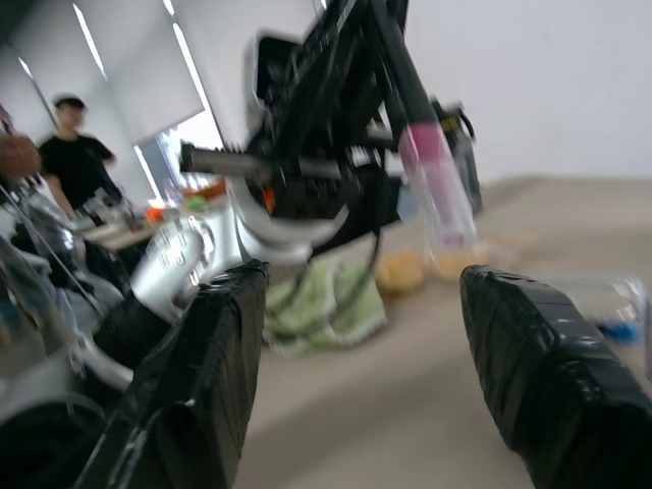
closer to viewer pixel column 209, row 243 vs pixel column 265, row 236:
Pixel column 265, row 236.
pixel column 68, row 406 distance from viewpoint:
237 mm.
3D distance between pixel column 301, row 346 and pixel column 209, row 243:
197 mm.
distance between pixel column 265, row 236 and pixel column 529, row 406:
139 mm.
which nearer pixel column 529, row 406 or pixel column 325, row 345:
Pixel column 529, row 406.
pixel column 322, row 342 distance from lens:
388 mm.
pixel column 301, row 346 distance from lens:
401 mm.
